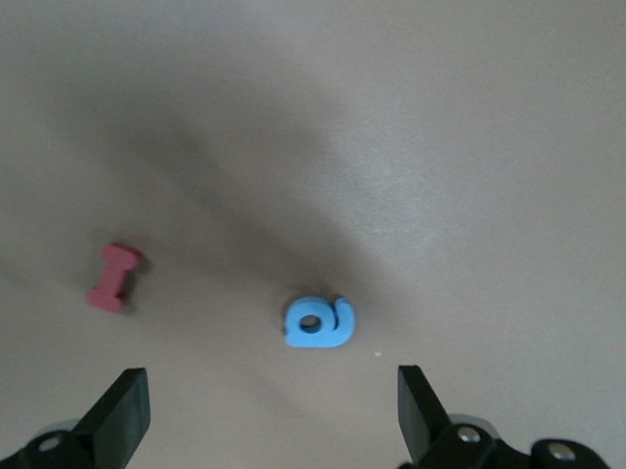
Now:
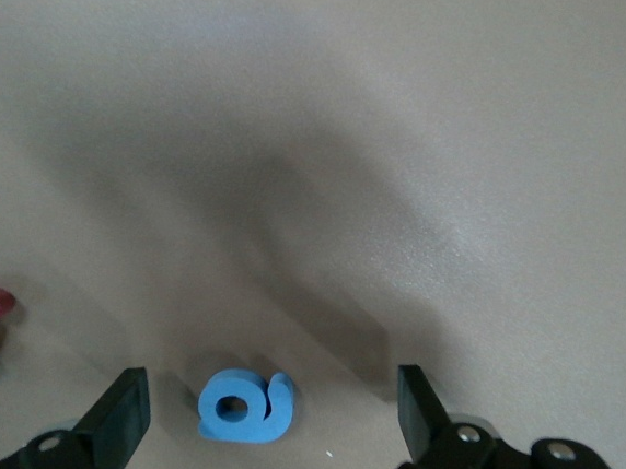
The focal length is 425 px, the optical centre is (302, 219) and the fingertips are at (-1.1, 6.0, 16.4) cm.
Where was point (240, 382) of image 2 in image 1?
[315, 304]
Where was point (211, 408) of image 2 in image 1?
[295, 324]
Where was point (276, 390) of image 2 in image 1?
[342, 309]
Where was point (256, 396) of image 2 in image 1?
[328, 313]
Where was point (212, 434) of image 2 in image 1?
[297, 342]
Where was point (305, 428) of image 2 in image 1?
[363, 335]
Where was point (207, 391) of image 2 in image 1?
[291, 313]
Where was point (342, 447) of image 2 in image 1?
[387, 349]
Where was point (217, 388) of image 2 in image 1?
[299, 310]
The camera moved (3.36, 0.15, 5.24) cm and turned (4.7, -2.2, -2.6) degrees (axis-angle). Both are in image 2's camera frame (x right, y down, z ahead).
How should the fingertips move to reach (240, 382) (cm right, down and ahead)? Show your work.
Match in image 1: (315, 304)
Lens distortion: small
Corrected for the turn = (315, 304) rotated by (-4.7, 2.2, 2.6) degrees = (327, 342)
Shift in x = 327 - 240 = 87 px
Pixels from centre = 327 - 302 = 25 px
Depth = (focal length * move right - pixels from centre * move ahead) / shift = (425 * 3.36 - 25 * 5.24) / 87 = (1428 - 131) / 87 = 1297 / 87 = 14.9 cm
Right of the camera = (x - centre x) * depth / focal length = (240 - 302) * 14.9 / 425 = -2.2 cm
Down from the camera = (y - centre y) * depth / focal length = (382 - 219) * 14.9 / 425 = 5.7 cm
From the fingertips = (right, down, depth) - fingertips = (-2.2, 5.7, 14.9) - (-1.1, 6.0, 16.4) = (-1.1, -0.3, -1.5) cm
Between the fingers? yes
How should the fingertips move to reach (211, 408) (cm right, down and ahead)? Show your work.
Match in image 1: (295, 324)
Lens distortion: small
Corrected for the turn = (295, 324) rotated by (-4.7, 2.2, 2.6) degrees = (306, 362)
Shift in x = 306 - 211 = 95 px
Pixels from centre = 306 - 302 = 4 px
Depth = (focal length * move right - pixels from centre * move ahead) / shift = (425 * 3.36 - 4 * 5.24) / 95 = (1428 - 20.96) / 95 = 1407.04 / 95 = 14.8 cm
Right of the camera = (x - centre x) * depth / focal length = (211 - 302) * 14.8 / 425 = -3.2 cm
Down from the camera = (y - centre y) * depth / focal length = (408 - 219) * 14.8 / 425 = 6.6 cm
From the fingertips = (right, down, depth) - fingertips = (-3.2, 6.6, 14.8) - (-1.1, 6.0, 16.4) = (-2.1, 0.6, -1.6) cm
Between the fingers? maybe
